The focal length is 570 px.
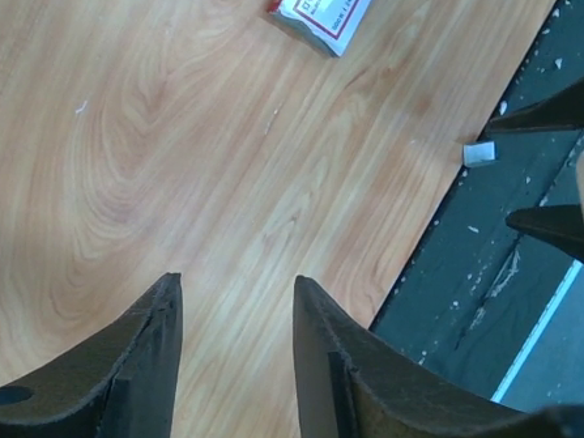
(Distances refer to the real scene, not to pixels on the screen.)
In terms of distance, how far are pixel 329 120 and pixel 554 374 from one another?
26.4 centimetres

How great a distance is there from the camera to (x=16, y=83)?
21.8cm

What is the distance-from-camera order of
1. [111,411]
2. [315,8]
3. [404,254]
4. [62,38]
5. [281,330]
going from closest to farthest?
[111,411], [62,38], [315,8], [281,330], [404,254]

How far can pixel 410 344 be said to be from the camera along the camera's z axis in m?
0.351

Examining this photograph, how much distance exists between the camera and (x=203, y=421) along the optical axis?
304 mm

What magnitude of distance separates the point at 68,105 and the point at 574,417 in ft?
0.761

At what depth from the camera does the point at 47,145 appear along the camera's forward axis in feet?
0.755

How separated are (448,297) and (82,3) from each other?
0.260 meters

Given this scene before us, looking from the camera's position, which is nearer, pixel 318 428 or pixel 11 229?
pixel 318 428

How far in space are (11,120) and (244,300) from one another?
0.142 m

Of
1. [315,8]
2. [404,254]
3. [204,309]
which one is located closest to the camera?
[315,8]

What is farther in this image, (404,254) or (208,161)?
(404,254)

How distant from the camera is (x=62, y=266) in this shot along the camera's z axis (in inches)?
9.72

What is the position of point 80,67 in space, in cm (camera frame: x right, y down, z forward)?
(-8.8, -6.3, 22.7)

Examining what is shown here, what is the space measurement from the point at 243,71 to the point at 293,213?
3.01 inches

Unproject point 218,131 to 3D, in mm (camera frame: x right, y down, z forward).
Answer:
(-34, -41, 262)

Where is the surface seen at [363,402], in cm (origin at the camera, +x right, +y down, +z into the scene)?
(0.9, 2.3, 7.2)

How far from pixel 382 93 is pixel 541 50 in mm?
105

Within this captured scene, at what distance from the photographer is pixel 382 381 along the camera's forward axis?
3.25 inches

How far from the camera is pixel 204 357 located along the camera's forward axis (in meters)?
0.293

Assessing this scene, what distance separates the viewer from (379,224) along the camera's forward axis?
0.317 m

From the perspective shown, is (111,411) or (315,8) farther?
(315,8)

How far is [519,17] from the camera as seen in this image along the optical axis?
1.045ft
